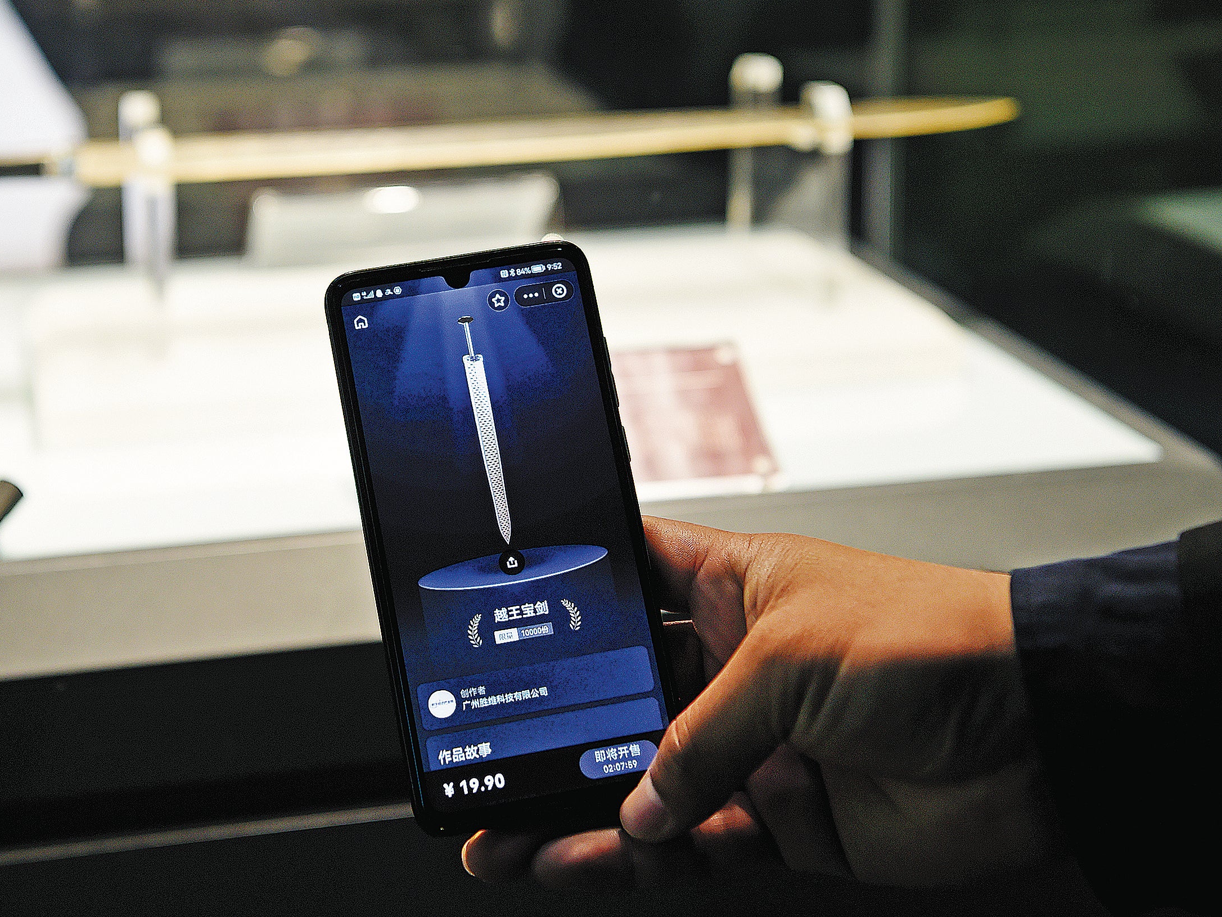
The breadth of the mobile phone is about 73 mm.
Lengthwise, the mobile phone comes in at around 154 mm.
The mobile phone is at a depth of 551 mm.
